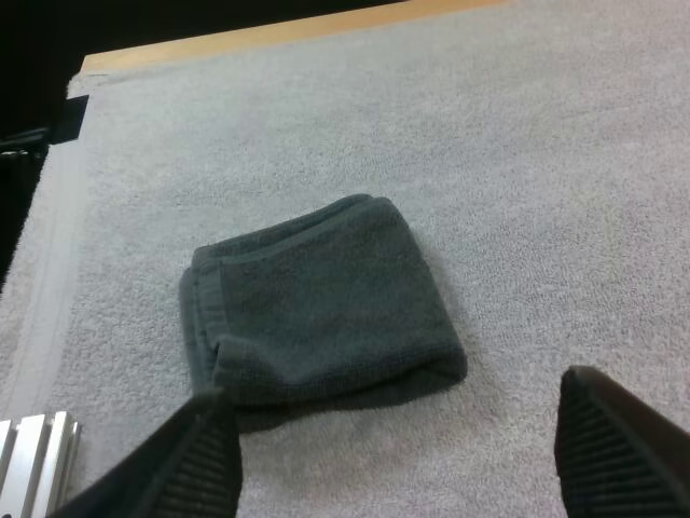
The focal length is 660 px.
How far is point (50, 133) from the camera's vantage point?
60.7cm

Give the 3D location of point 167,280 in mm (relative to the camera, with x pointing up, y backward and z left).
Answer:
(-7, -458, 133)

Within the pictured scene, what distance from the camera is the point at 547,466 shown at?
0.333 m

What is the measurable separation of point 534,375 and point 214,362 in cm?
18.2

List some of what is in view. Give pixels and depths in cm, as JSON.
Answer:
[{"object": "folded towel", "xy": [318, 313], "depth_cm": 39.5}]

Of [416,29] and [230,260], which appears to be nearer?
[230,260]

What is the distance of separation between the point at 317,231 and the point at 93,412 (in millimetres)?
178

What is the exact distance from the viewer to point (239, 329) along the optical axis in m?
0.391

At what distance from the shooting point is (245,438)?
14.32 inches

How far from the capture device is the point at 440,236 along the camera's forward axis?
455 mm

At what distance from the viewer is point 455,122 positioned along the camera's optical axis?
545mm

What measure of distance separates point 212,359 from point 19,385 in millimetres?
130

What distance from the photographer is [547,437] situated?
34.4 centimetres

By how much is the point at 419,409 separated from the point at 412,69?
36.0 cm

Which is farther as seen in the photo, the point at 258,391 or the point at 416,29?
the point at 416,29

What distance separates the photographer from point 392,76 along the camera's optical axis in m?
0.606

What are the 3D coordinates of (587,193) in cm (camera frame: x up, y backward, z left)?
(5.5, -46.8, -16.2)

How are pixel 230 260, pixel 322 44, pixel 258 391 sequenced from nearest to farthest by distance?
pixel 258 391, pixel 230 260, pixel 322 44
